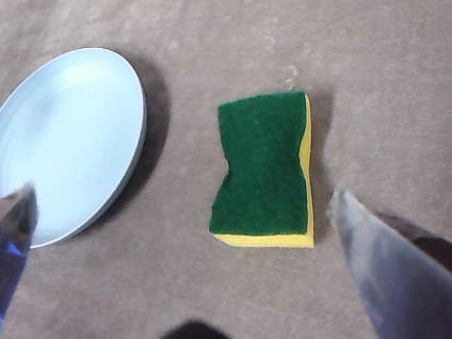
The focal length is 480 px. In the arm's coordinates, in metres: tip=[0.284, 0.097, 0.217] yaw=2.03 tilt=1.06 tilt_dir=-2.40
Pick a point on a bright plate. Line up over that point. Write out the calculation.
Bright plate: pixel (66, 134)
Going straight down, the gripper lands at: (341, 334)
Offset right in the image ≈ -0.230 m
Offset up in the image ≈ 0.198 m
Image right, in the arm's axes = (cos(yaw), sin(yaw)) = (cos(2.03), sin(2.03)) = (-0.443, 0.896)
Image up, in the arm's axes = (-sin(yaw), cos(yaw)) = (-0.896, -0.443)
Move = offset right × image right + offset up × image up = -0.230 × (-0.443, 0.896) + 0.198 × (-0.896, -0.443) = (-0.076, -0.294) m
Target = tip + move = (0.284, 0.097) + (-0.076, -0.294) = (0.208, -0.197) m
Distance to move = √((-0.076)² + (-0.294)²) = 0.304 m
Lined up to begin with (within 0.02 m)? 0.304 ≥ 0.02, so no
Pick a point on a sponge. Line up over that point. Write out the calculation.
Sponge: pixel (262, 200)
Going straight down, the gripper lands at: (341, 334)
Offset right in the image ≈ -0.028 m
Offset up in the image ≈ 0.074 m
Image right, in the arm's axes = (cos(yaw), sin(yaw)) = (cos(2.03), sin(2.03)) = (-0.443, 0.896)
Image up, in the arm's axes = (-sin(yaw), cos(yaw)) = (-0.896, -0.443)
Move = offset right × image right + offset up × image up = -0.028 × (-0.443, 0.896) + 0.074 × (-0.896, -0.443) = (-0.054, -0.058) m
Target = tip + move = (0.284, 0.097) + (-0.054, -0.058) = (0.230, 0.039) m
Distance to move = √((-0.054)² + (-0.058)²) = 0.079 m
Lined up to begin with (within 0.02 m)? 0.079 ≥ 0.02, so no
